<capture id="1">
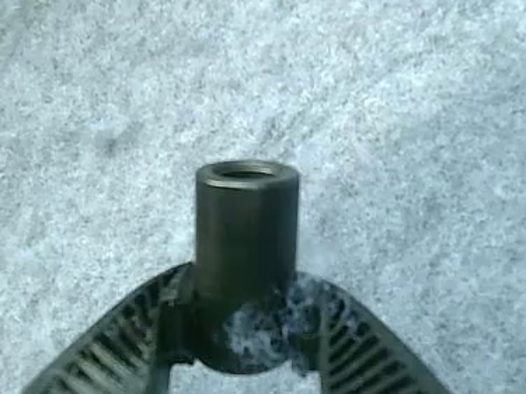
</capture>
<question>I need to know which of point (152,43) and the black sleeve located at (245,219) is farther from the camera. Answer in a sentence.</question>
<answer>Point (152,43) is the more distant one.</answer>
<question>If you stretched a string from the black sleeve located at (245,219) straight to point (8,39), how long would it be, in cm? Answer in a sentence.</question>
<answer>My estimate is 16.6 centimeters.</answer>
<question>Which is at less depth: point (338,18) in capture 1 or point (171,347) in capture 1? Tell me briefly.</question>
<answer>point (171,347) in capture 1</answer>
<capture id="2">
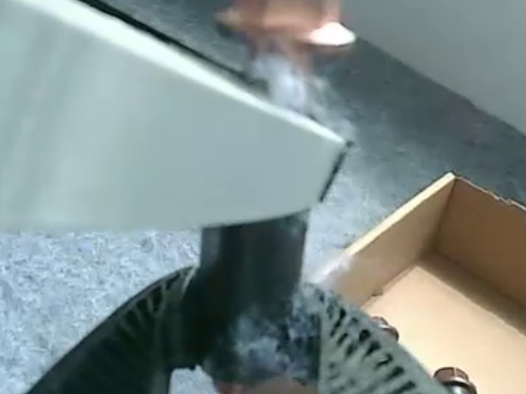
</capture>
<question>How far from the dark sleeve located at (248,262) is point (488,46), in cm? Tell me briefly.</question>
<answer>Roughly 44.9 centimeters.</answer>
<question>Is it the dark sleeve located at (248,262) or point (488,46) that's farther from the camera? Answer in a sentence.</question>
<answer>Point (488,46) is further away.</answer>
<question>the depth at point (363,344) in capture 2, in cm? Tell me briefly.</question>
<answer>Looks like 10.3 centimeters.</answer>
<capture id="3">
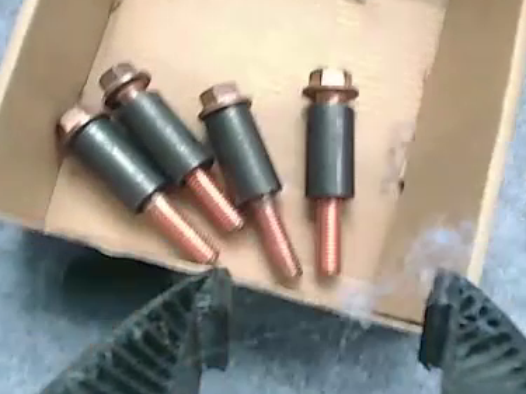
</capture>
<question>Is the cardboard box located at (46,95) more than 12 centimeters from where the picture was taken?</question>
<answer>Yes</answer>
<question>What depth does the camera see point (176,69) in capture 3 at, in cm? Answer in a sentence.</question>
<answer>It's about 24.1 centimeters away.</answer>
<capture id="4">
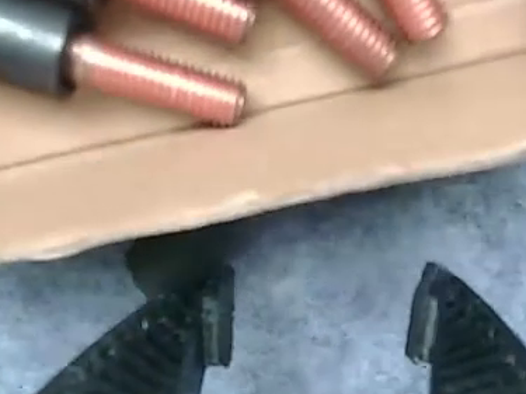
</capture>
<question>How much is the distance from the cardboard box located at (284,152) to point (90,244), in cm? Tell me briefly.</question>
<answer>~3.1 centimeters</answer>
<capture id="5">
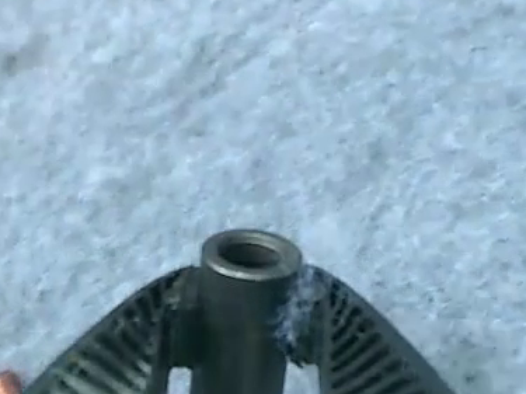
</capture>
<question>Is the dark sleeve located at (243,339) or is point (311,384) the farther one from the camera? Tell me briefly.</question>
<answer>Probably point (311,384).</answer>
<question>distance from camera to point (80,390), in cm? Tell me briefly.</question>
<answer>Somewhere near 9.1 centimeters.</answer>
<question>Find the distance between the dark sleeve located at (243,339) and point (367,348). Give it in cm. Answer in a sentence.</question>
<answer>That's roughly 2.2 centimeters.</answer>
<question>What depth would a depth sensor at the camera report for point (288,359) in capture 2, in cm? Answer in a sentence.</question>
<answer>That's 11.2 centimeters.</answer>
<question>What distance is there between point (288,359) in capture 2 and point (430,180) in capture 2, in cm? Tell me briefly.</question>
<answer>Somewhere around 32.6 centimeters.</answer>
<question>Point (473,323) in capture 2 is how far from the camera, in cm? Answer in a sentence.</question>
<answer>It's about 31.4 centimeters away.</answer>
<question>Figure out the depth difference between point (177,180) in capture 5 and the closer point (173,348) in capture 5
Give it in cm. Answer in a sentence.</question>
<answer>My estimate is 5.2 centimeters.</answer>
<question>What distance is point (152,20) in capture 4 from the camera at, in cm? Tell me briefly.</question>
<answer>Somewhere near 11.8 centimeters.</answer>
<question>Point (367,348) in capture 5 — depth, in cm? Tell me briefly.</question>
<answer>Roughly 10.3 centimeters.</answer>
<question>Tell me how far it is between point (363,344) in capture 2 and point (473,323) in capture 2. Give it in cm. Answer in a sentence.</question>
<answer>I get 23.2 centimeters.</answer>
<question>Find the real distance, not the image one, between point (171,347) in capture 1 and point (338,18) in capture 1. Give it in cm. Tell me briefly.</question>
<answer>Somewhere around 11.7 centimeters.</answer>
